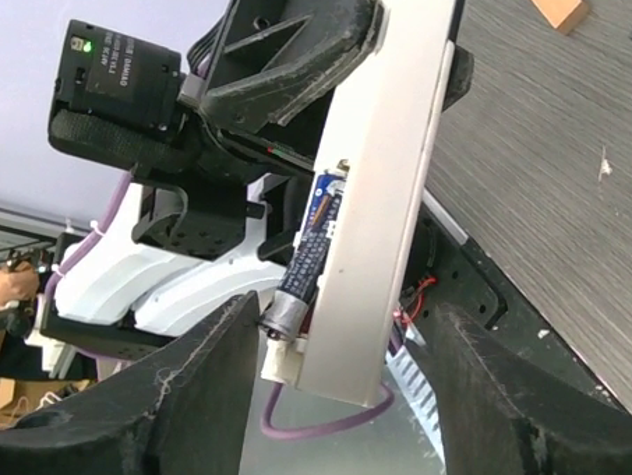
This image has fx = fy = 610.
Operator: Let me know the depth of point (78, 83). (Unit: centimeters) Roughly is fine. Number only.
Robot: 28
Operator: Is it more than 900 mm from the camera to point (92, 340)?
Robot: no
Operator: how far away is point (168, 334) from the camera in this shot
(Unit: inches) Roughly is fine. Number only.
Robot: 22
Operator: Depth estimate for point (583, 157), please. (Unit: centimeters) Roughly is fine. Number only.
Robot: 40
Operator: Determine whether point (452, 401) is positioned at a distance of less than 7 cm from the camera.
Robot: no
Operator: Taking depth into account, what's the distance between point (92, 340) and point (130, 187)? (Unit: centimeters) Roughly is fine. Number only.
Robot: 18
